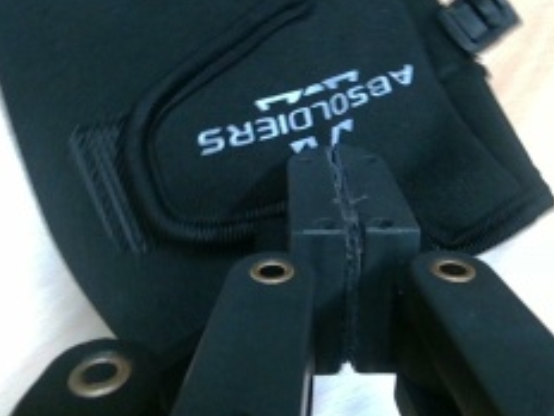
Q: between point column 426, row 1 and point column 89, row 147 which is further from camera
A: Point column 426, row 1
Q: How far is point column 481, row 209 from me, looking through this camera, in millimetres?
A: 114 mm
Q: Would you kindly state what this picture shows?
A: The picture shows a black fabric item printed with the word "ABSOLDIERS", which appears upside down, resting on a light surface behind the closed jaws of a dark gripper.
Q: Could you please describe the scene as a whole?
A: A black fabric item with raised, stitched trim and white printed lettering lies on a pale surface, with a dark buckle near its upper right edge. In the foreground, the dark jaws of a gripper meet in front of the item, and brass-coloured rings are visible on the gripper's parts.
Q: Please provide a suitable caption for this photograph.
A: A dark gripper is positioned over a black fabric item bearing white lettering.
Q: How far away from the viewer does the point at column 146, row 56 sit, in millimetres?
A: 116 mm
